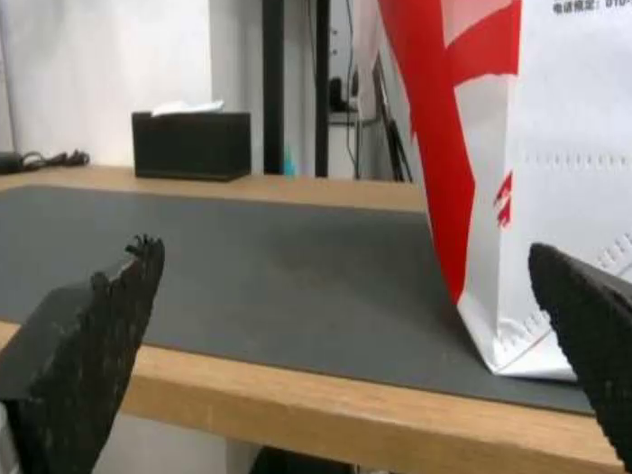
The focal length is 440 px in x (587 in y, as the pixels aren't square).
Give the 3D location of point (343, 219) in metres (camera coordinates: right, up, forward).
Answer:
(0.037, 0.017, 0.586)

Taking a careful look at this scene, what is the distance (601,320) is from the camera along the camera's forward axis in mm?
96

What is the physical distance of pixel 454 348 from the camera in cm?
29.8

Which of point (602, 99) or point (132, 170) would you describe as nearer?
point (602, 99)

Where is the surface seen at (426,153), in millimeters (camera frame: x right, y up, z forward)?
(77, 43, 304)

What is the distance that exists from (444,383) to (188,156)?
2.246ft

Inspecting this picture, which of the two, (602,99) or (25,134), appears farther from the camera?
(25,134)

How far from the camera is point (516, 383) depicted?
26.3 centimetres

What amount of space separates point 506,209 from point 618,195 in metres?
0.06

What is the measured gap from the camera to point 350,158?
2028mm

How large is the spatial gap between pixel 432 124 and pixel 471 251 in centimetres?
7.0

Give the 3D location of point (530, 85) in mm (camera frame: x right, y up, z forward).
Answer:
(121, 64, 247)

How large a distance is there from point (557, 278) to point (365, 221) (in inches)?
18.22

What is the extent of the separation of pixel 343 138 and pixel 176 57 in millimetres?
1151

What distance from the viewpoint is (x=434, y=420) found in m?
0.24

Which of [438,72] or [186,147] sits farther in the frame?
[186,147]

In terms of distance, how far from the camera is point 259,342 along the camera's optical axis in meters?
0.30

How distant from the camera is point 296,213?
61.3 cm

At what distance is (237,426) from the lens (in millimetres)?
267

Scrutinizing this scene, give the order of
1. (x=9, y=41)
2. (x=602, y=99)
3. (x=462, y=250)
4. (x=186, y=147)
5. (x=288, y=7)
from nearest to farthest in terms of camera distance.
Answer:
(x=602, y=99), (x=462, y=250), (x=186, y=147), (x=9, y=41), (x=288, y=7)

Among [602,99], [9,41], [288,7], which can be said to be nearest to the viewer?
[602,99]

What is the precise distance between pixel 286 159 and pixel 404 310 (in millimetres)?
887

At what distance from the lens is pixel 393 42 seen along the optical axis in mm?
326
